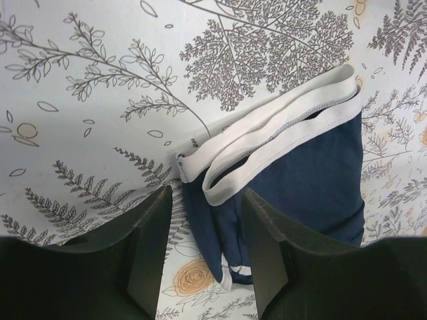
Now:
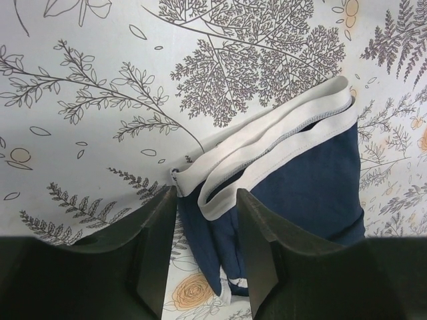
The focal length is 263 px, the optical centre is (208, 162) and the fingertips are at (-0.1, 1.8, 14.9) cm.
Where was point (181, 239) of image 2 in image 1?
[184, 223]
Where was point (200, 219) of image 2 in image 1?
[203, 203]
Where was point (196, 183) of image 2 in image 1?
[201, 169]
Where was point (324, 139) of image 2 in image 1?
[328, 128]
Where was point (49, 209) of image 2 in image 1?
[54, 188]
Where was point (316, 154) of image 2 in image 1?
[320, 143]
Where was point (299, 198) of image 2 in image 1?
[302, 187]
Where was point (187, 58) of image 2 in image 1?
[196, 38]
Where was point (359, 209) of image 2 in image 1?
[360, 201]
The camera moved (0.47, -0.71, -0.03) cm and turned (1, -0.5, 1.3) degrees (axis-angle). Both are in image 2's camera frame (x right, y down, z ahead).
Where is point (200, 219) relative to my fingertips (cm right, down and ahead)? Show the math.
Match in image 1: (203, 203)
Lens distortion: small
With the camera's turn undone = (203, 203) rotated by (-1, 0.5, -1.3) degrees = (206, 208)
Disparity in y = 208 − 219 = -11 px
Pixels from centre = 208 − 162 = 46 px
Depth = (focal length × move down − pixels from centre × move ahead) / disparity = (263 × (-0.71) − 46 × (-0.03)) / (-11) = (-186.73 − (-1.38)) / (-11) = -185.35 / (-11) = 16.8 cm
Right of the camera = (x − centre x) × depth / focal length = (200 − 208) × 16.8 / 263 = -0.5 cm
Down from the camera = (y − centre y) × depth / focal length = (219 − 162) × 16.8 / 263 = 3.6 cm
From the fingertips = (right, down, depth) − fingertips = (-0.5, 3.6, 16.8) − (-0.1, 1.8, 14.9) = (-0.4, 1.8, 1.9) cm
Would closing now pinch that exact spot? no
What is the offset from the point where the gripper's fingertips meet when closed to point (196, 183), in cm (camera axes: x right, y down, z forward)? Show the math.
Match in image 1: (201, 169)
Lens distortion: small
With the camera's turn undone = (201, 169) rotated by (-1, 0.5, -1.3) degrees = (204, 174)
Disparity in y = 174 − 183 = -9 px, too small to triangulate
Depth ≈ 15.8 cm
Right of the camera = (x − centre x) × depth / focal length = (196 − 208) × 15.8 / 263 = -0.7 cm
Down from the camera = (y − centre y) × depth / focal length = (183 − 162) × 15.8 / 263 = 1.3 cm
From the fingertips = (right, down, depth) − fingertips = (-0.7, 1.3, 15.8) − (-0.1, 1.8, 14.9) = (-0.6, -0.5, 0.9) cm
Would closing now pinch that exact spot? maybe
